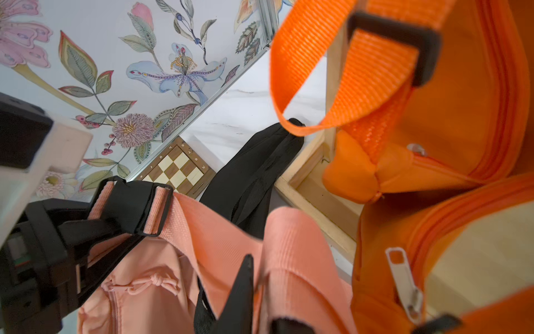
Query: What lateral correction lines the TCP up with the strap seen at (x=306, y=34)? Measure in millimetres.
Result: Right by 20 mm
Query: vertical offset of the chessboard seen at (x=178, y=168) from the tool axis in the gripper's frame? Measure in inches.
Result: Down by 3.3 in
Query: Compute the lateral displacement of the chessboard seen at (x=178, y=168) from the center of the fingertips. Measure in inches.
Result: Left by 6.2 in
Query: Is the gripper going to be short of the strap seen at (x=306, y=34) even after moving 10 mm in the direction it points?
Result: Yes
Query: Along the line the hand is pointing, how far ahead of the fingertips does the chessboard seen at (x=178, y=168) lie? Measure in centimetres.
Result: 24.5 cm
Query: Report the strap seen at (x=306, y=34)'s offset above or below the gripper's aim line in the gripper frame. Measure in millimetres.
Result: Up by 98 mm
